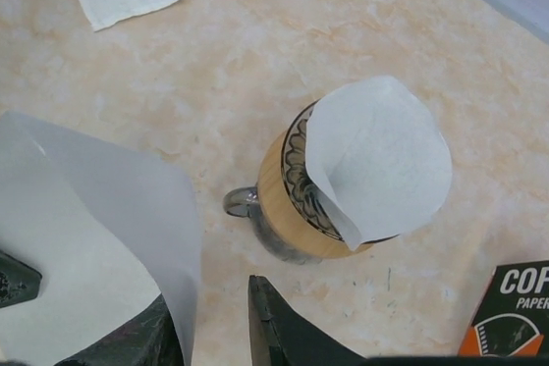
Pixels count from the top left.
[request] Does reaching the white paper coffee filter at (378, 164) mean moving the hand left or right?
[reply] right
